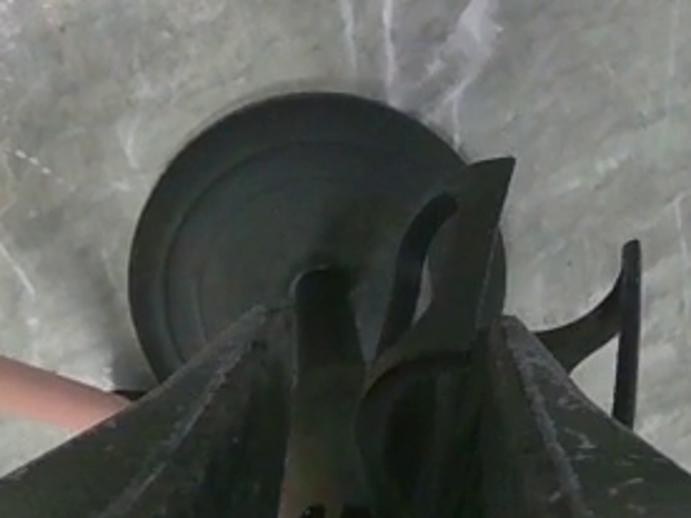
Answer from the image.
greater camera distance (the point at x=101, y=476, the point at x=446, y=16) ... the point at x=446, y=16
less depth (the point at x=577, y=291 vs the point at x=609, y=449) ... the point at x=609, y=449
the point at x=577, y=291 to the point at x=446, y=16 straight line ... 3.9in
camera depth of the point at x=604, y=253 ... 13.6in
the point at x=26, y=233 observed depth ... 13.3in
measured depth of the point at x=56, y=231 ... 13.3in
